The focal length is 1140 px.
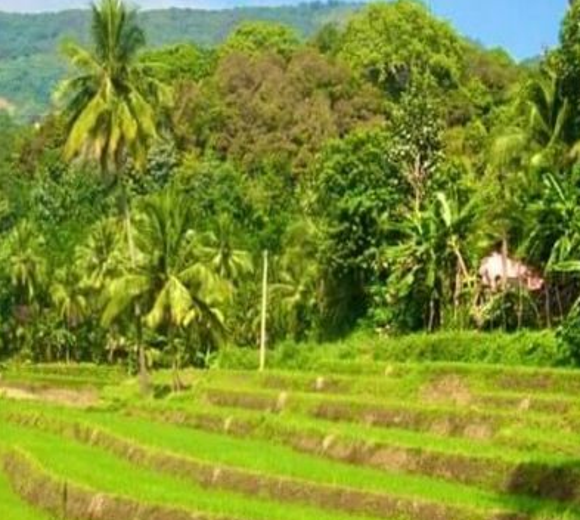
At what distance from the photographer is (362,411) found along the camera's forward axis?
58.1ft

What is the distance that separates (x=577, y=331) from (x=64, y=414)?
9.97 metres

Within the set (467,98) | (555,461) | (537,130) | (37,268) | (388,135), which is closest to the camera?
(555,461)

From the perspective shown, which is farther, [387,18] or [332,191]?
[387,18]

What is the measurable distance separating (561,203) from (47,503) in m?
11.4

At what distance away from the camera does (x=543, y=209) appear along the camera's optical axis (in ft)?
71.0

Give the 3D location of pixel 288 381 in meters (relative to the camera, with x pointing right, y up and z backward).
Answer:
(-0.03, -2.28, -21.43)

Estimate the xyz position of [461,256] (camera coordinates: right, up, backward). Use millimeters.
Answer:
(3945, 83, -26574)

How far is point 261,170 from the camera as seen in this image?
53087 mm

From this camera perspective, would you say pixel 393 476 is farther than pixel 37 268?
No

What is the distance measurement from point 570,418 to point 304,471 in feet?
12.5

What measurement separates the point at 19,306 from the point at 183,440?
3203cm

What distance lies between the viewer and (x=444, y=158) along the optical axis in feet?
113

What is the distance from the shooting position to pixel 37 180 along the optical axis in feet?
187

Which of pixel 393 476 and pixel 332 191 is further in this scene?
pixel 332 191

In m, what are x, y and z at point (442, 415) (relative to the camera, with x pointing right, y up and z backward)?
(2.17, -2.23, -16.43)

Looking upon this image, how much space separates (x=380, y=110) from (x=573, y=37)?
31692mm

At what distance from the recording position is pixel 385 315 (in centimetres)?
2856

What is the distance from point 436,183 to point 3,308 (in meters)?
23.1

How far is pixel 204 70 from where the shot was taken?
213 ft

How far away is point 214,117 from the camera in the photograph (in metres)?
56.5

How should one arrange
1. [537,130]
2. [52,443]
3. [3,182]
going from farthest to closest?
[3,182], [537,130], [52,443]

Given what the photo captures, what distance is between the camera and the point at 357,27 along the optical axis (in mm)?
60955
